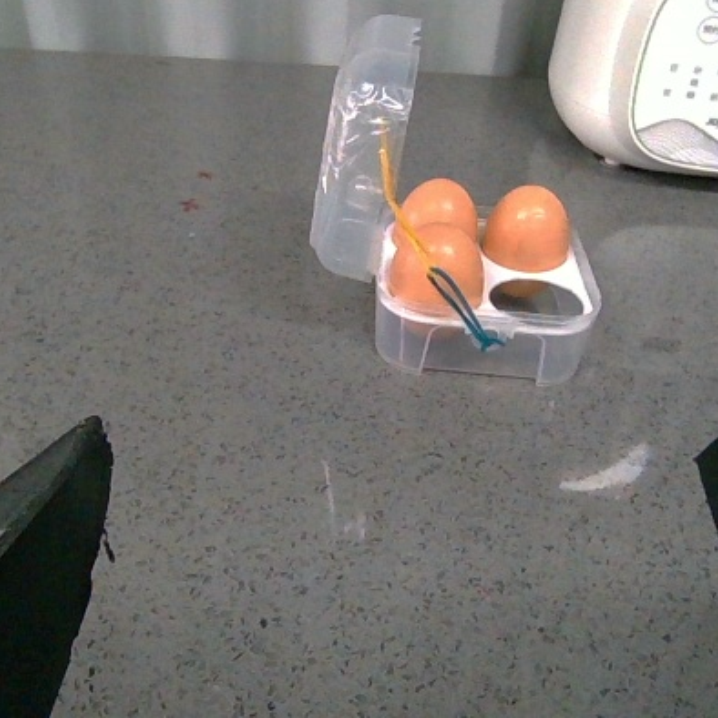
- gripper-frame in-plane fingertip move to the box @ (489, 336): Right by 5.4 centimetres, down by 10.1 centimetres.
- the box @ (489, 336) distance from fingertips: 21.4 centimetres.
